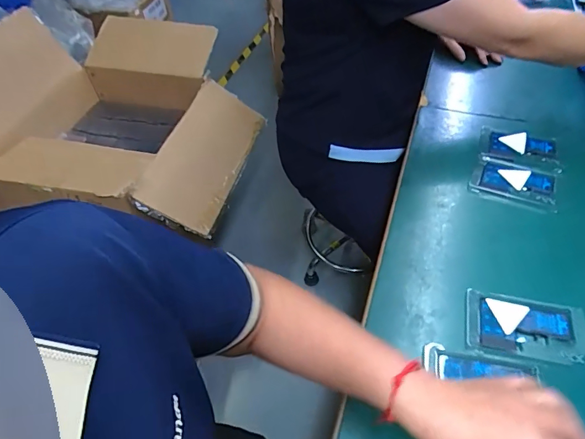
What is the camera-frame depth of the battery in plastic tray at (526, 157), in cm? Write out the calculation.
Edges: (480, 147), (560, 163)
Actual size parallel to the image plane: about 12.9 cm
Size in the image = sqrt((560 - 480)^2 + (163 - 147)^2) = 82 px
Focal length: about 420 px
Distance from the camera = focal length * actual size / size in the image = 420 * 12.9 / 82 = 66.1 cm
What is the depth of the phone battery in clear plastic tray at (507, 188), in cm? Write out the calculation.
Edges: (472, 172), (555, 194)
Actual size parallel to the image plane: about 12.5 cm
Size in the image = sqrt((555 - 472)^2 + (194 - 172)^2) = 86 px
Distance from the camera = focal length * actual size / size in the image = 420 * 12.5 / 86 = 61.0 cm
